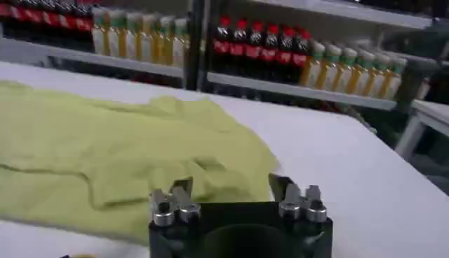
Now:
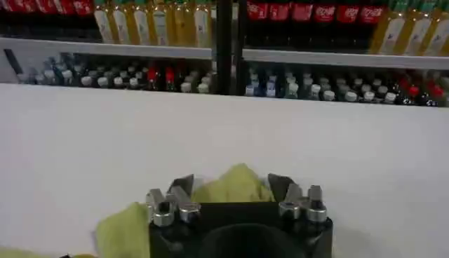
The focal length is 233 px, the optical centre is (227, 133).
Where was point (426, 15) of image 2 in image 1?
[334, 64]
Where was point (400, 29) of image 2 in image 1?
[318, 72]
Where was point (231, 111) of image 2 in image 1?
[188, 97]
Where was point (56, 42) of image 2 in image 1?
[54, 48]
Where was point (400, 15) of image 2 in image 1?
[317, 62]
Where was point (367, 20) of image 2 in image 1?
[297, 63]
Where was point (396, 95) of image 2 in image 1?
hidden
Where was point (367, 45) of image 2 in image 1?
[297, 80]
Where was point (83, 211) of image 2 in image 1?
[102, 122]
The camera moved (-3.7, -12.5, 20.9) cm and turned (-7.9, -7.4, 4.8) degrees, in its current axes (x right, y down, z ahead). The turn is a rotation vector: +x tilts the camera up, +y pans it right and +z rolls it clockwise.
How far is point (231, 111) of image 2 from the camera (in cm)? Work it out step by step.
Same point in image 1: (188, 97)
Lens distortion: small
With the camera's turn undone = (188, 97) rotated by (7.9, 7.4, -4.8) degrees = (213, 66)
Shift in y = 66 - 111 = -45 px
Pixels from centre = 66 - 133 = -67 px
Depth = (focal length · move down - pixels from centre · move ahead) / shift = (233 · (-12.5) - (-67) · 20.9) / (-45) = (-2912.5 - (-1400.3)) / (-45) = -1512.2 / (-45) = 33.6 cm
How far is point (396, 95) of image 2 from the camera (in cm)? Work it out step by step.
Same point in image 1: hidden, so can't triangulate
Depth by eye ≈ 85.1 cm
